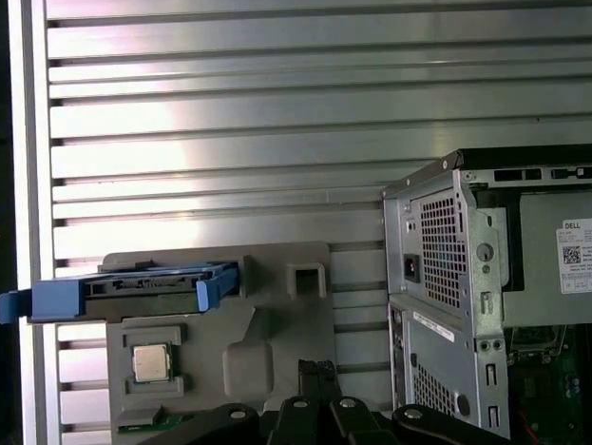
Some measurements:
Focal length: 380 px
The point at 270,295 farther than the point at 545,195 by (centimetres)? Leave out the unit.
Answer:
14.4
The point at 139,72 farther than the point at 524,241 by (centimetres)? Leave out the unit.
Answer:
15.8
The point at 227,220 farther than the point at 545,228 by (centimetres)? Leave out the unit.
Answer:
15.2
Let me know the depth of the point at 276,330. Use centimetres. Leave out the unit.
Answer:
35.8
